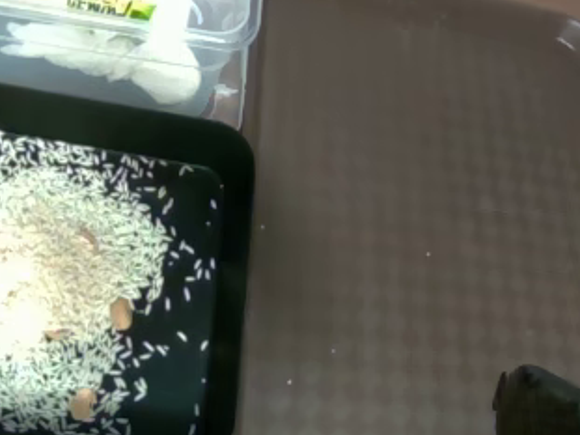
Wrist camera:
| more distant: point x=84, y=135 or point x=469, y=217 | point x=469, y=217 |
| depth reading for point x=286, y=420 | 338 millimeters |
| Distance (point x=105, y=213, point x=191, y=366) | 101 millimeters |
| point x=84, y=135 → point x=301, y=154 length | 140 millimeters |
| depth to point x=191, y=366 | 333 millimeters |
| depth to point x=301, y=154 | 403 millimeters |
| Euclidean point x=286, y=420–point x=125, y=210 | 149 millimeters |
